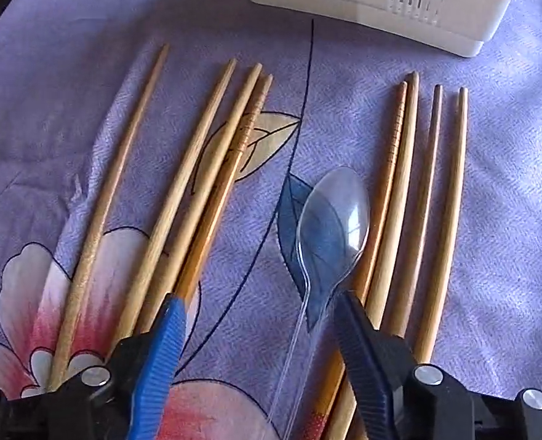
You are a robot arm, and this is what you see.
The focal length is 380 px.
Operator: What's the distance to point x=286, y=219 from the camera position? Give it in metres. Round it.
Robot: 0.15
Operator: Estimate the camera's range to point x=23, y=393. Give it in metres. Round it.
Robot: 0.14
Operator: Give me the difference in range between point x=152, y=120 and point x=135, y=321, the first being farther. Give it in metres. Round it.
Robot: 0.03
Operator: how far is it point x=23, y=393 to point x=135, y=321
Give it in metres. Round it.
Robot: 0.08
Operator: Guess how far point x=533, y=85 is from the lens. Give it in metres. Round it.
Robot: 0.16
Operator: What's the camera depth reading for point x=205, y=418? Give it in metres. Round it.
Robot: 0.14
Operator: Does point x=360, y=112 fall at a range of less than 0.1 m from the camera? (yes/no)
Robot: No
